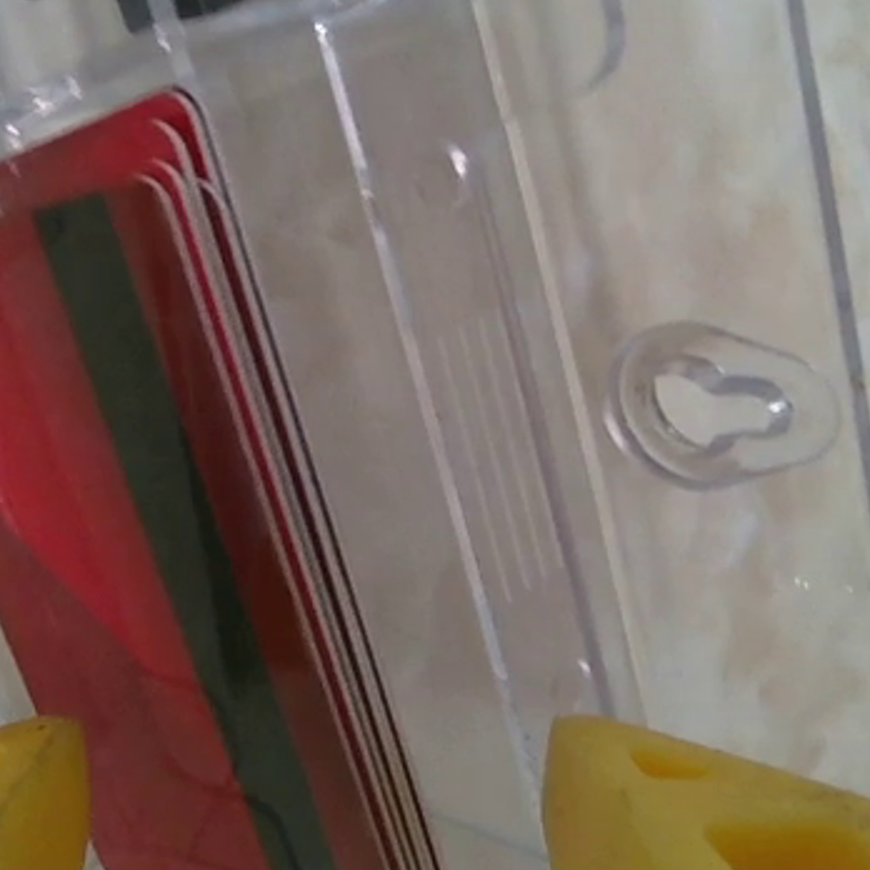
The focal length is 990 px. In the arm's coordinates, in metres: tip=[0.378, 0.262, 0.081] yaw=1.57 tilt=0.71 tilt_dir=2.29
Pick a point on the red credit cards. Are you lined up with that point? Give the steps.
Red credit cards: at (138, 608)
Where the gripper would land, going straight down: (319, 764)
Error right in the image ≈ -0.013 m
Error up in the image ≈ 0.014 m
Image right, in the arm's axes = (cos(yaw), sin(yaw)) = (cos(1.57), sin(1.57)) = (0.001, 1.000)
Image up, in the arm's axes = (-sin(yaw), cos(yaw)) = (-1.000, 0.001)
Move = error right * image right + error up * image up = -0.013 * (0.001, 1.000) + 0.014 * (-1.000, 0.001) = (-0.014, -0.013) m
Goal = tip + move = (0.378, 0.262) + (-0.014, -0.013) = (0.364, 0.249) m
Distance to move = sqrt((-0.014)^2 + (-0.013)^2) = 0.019 m
Lined up (within 0.02 m)? 0.019 < 0.02, so yes
